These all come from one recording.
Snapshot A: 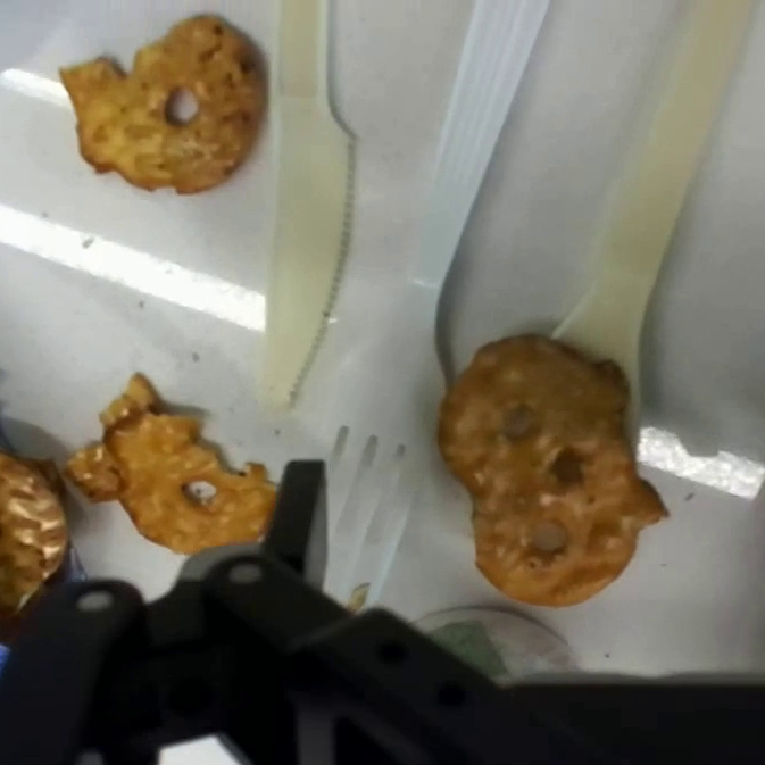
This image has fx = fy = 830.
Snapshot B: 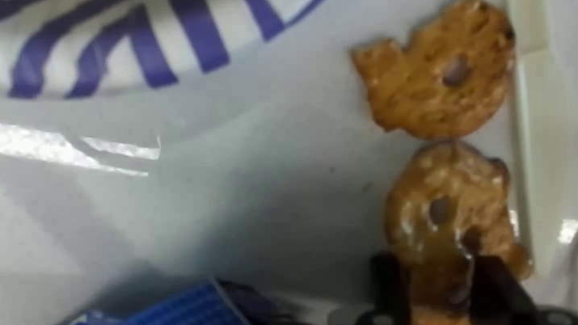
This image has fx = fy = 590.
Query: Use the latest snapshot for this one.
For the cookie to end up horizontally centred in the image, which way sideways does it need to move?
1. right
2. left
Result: 2. left
